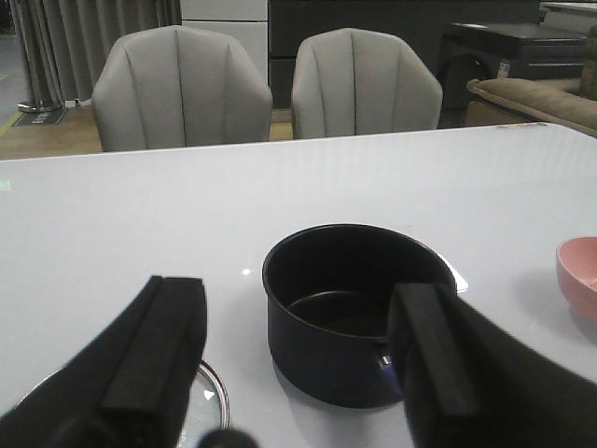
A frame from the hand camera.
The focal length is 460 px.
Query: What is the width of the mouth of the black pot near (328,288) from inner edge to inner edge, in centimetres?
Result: ~15.2 cm
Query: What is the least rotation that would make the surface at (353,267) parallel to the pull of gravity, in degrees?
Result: ~0 deg
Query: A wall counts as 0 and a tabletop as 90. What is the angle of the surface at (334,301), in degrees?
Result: ~84 deg
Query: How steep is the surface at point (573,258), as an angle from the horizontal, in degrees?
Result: ~48 deg
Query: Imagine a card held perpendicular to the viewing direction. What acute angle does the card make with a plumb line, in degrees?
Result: ~30 deg
